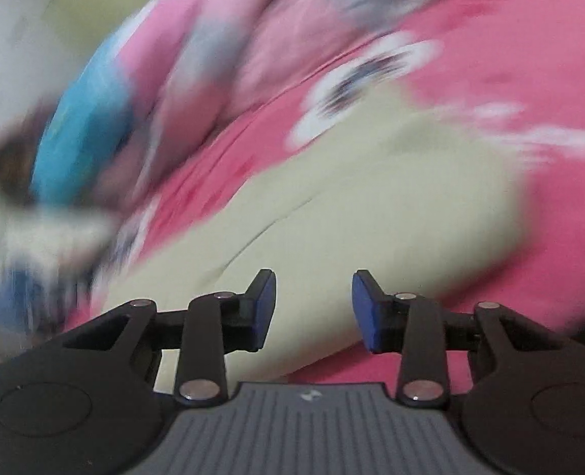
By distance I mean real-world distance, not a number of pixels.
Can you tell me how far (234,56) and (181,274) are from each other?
0.571m

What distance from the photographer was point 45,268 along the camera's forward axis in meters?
0.717

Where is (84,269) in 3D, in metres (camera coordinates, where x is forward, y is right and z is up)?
(0.790, -0.484, -0.087)

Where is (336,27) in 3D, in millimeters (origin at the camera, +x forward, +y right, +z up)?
(600, 77, 374)

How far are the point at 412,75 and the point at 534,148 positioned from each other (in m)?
0.259

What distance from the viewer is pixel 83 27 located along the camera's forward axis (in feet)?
6.420

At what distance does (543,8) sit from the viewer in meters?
0.316

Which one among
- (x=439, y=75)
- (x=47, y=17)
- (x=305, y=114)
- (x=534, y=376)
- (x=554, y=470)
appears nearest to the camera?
(x=554, y=470)

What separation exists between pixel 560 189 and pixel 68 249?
0.846m

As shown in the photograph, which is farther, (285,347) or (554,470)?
(285,347)

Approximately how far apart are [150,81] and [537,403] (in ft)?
2.877

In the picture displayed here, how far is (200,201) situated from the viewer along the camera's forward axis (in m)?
0.632

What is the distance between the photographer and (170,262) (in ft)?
1.352

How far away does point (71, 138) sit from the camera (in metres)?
0.769

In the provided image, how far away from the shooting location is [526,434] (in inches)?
1.71

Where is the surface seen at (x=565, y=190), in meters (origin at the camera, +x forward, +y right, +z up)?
(0.177, 0.158, 0.023)

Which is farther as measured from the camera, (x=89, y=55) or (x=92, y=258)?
(x=89, y=55)

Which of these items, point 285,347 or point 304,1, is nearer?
point 285,347

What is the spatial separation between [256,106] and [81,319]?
57.8cm

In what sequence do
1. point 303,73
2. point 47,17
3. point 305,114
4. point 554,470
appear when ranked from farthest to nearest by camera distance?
point 47,17 → point 303,73 → point 305,114 → point 554,470

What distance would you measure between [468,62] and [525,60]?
0.080 m

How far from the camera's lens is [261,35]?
731mm

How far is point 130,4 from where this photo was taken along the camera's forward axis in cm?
187.3
